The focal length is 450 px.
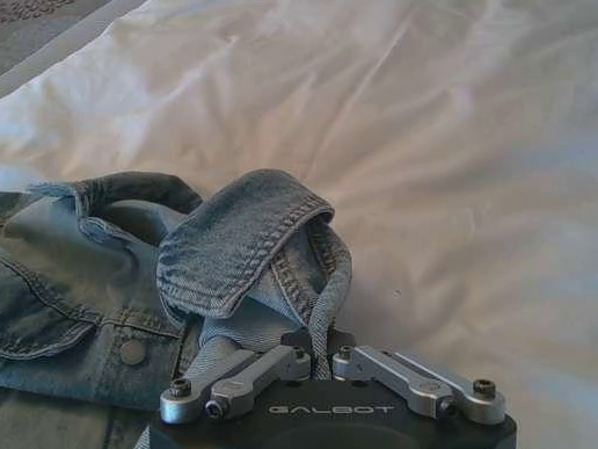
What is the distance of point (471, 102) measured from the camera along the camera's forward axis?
476 millimetres

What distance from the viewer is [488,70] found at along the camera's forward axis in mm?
508

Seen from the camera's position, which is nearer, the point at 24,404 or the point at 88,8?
the point at 24,404

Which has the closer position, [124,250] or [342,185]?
[124,250]

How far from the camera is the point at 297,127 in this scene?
0.504 meters

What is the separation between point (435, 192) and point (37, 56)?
3.417 ft

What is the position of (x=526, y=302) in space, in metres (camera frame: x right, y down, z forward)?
(0.176, 0.060, 0.349)

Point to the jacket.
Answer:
(242,234)

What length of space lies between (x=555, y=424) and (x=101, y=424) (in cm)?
29.3

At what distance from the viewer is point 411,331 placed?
346 millimetres

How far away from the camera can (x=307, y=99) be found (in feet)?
1.716

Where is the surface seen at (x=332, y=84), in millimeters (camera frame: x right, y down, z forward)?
(38, -163, 533)

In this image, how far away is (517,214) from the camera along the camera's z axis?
1.318 feet

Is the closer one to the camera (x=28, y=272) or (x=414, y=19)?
(x=28, y=272)

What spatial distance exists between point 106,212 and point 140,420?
0.149 metres

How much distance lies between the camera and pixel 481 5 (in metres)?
0.628

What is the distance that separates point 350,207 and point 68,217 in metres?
0.243

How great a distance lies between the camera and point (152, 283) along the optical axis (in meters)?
0.342
